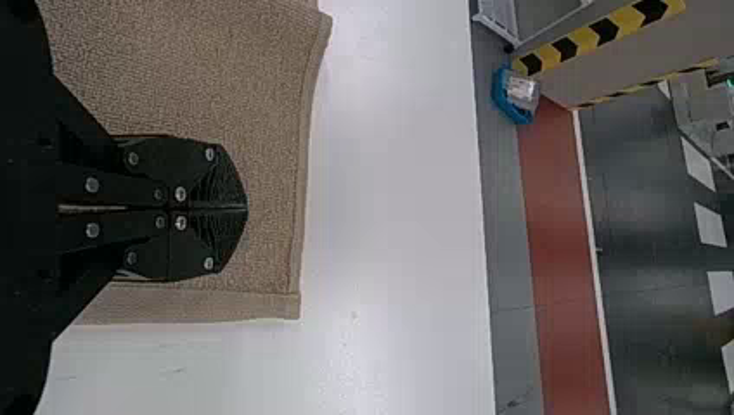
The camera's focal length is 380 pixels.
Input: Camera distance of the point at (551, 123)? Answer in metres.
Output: 2.47 metres
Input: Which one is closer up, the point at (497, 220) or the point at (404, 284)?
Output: the point at (404, 284)
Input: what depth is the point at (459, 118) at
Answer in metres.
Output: 0.38 metres
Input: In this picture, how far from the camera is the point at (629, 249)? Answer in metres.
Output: 3.08 metres
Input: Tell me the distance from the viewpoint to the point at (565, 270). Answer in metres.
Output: 2.26 metres
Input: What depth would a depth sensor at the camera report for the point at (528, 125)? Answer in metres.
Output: 2.25 metres
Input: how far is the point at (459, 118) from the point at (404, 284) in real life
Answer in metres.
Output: 0.18 metres
